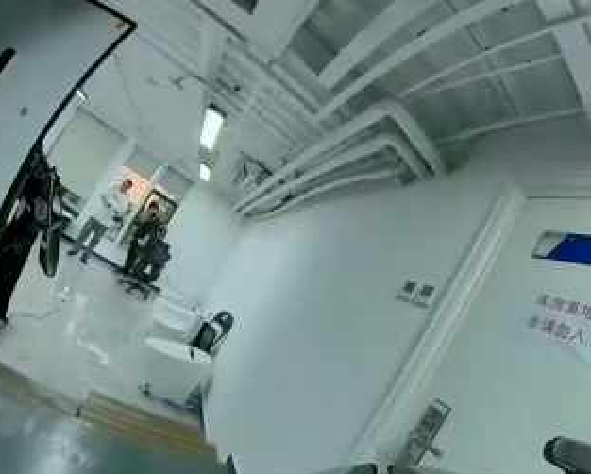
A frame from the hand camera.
Tell me the distance between the camera and the surface at (548, 152). Report lengths in m.
0.99 m
Tell me the distance between the camera and the surface at (138, 459). Report lengths in m.
1.33 m
Tell me the distance between the camera and the surface at (316, 352). Report lengths in m.
1.49 m
Tell me the distance between the camera and the surface at (372, 218). Report lengths in m.
1.92 m
Tell me the distance between the camera and the surface at (284, 431). Report lengths in m.
1.28 m
